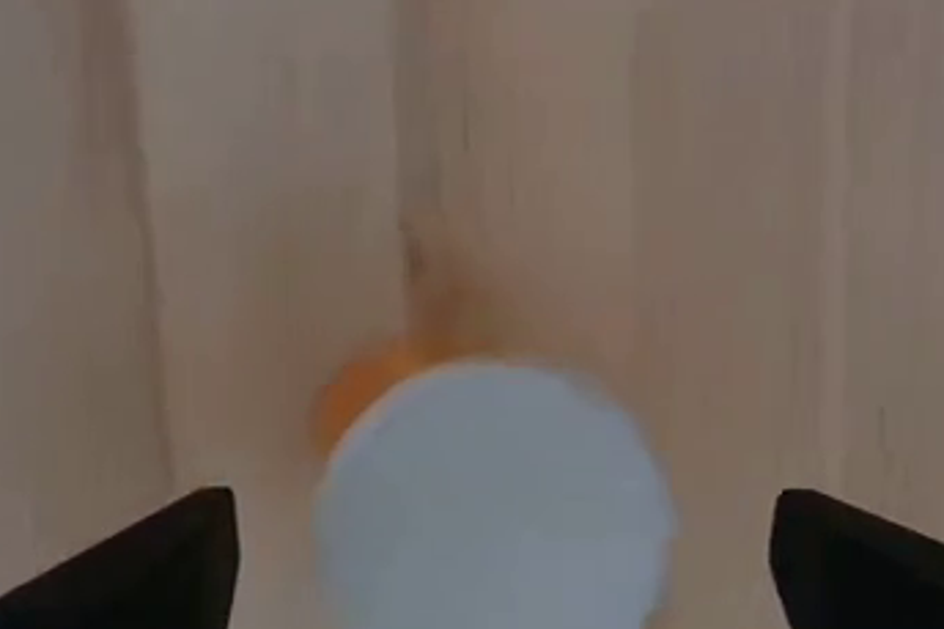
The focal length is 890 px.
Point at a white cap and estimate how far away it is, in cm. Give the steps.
Position in the image: (495, 600)
Endpoints: (319, 541), (670, 541)
Size in the image = 670 - 319 = 351 px
Actual size ≈ 4.5 cm
Distance = focal length × actual size / size in the image = 890 × 4.5 / 351 = 11.4 cm
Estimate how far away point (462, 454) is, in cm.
11.0
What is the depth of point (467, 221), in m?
0.172
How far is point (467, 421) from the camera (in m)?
0.110
